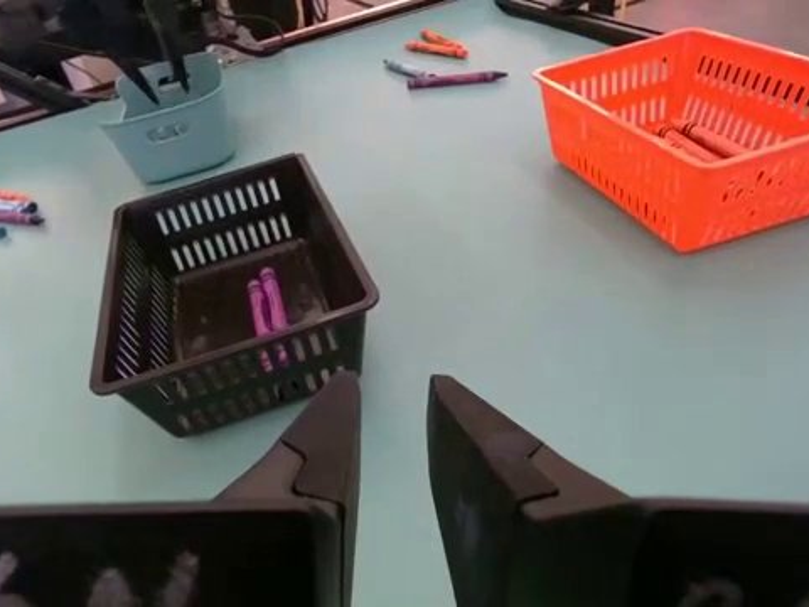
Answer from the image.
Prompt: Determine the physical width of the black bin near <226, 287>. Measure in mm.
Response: 110 millimeters

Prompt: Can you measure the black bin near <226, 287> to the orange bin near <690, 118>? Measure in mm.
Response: 316 millimeters

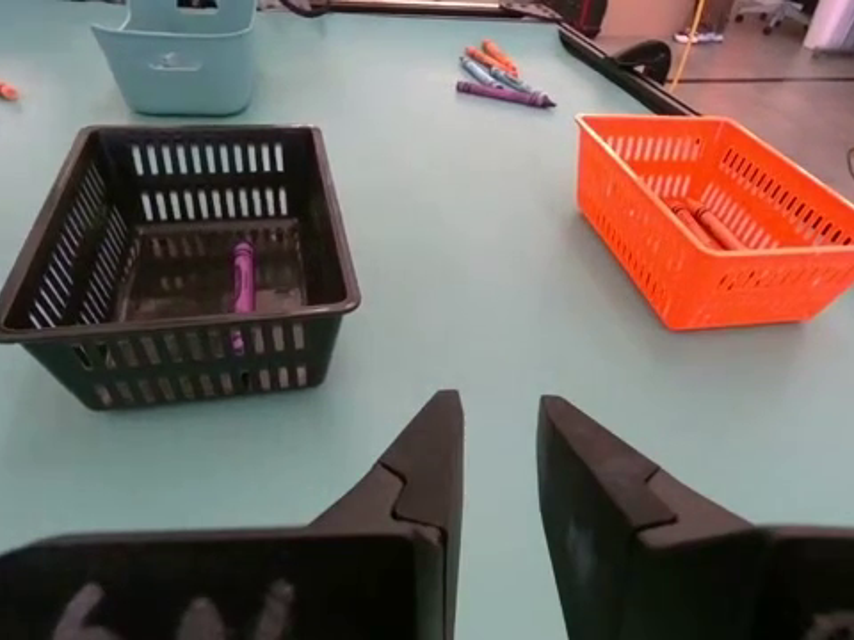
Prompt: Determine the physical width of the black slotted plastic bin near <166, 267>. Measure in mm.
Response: 112 millimeters

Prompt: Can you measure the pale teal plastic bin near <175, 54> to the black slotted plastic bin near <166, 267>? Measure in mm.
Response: 189 millimeters

